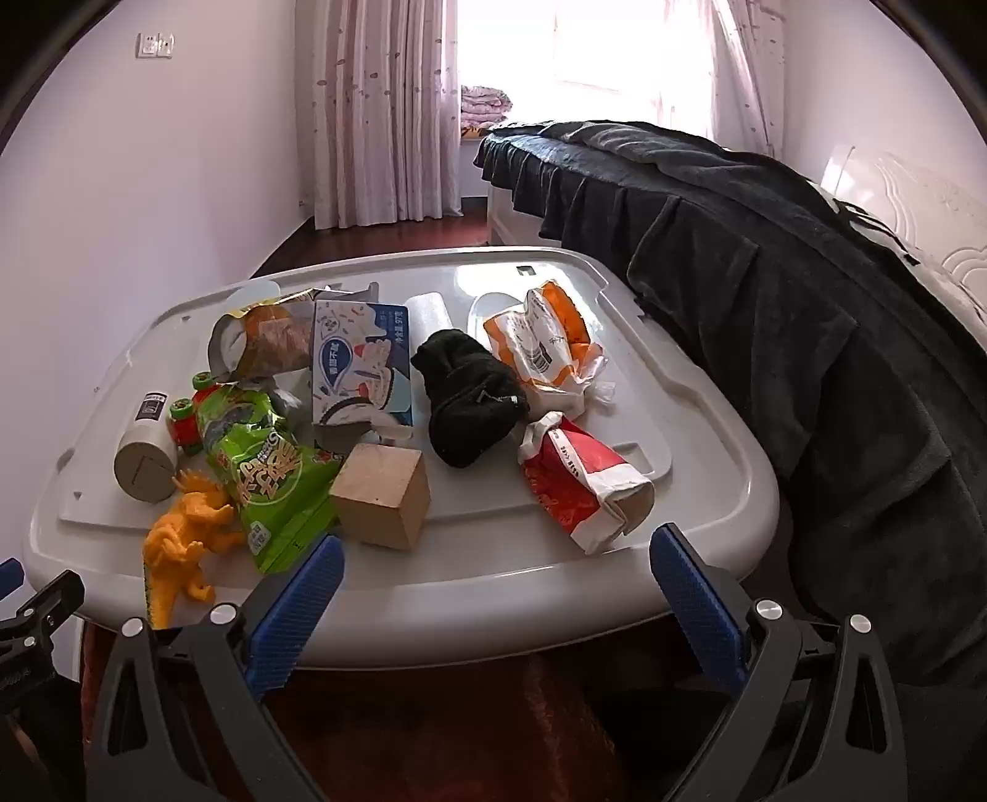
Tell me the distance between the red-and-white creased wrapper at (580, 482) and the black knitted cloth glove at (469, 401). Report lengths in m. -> approximately 0.070 meters
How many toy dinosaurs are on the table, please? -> Just one.
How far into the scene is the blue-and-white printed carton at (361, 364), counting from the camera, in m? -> approximately 0.184 meters
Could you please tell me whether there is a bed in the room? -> Yes, there is.
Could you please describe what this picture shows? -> A gripper's two jaws face a pale plastic table scattered with packets, a box, a toy and other small items, in a bedroom with a bed and a bright curtained window.
